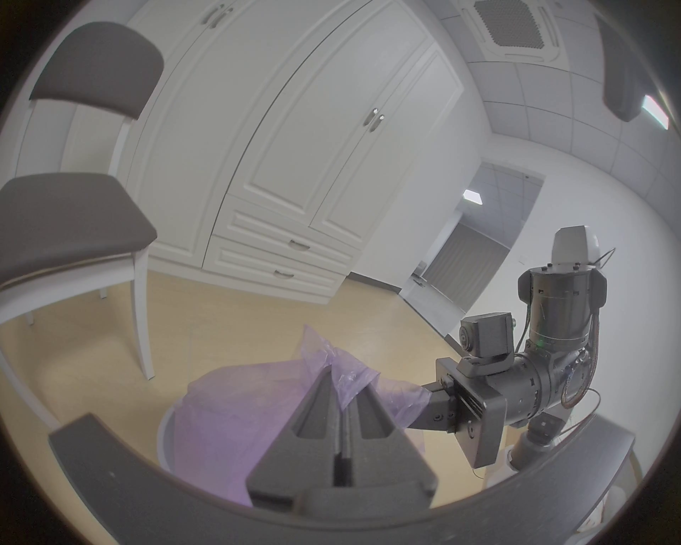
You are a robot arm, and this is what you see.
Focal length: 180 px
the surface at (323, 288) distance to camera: 115.0 centimetres
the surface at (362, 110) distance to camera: 64.4 centimetres
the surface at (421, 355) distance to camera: 132.3 centimetres
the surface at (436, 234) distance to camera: 235.6 centimetres
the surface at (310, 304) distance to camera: 115.7 centimetres
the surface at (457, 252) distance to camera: 604.3 centimetres
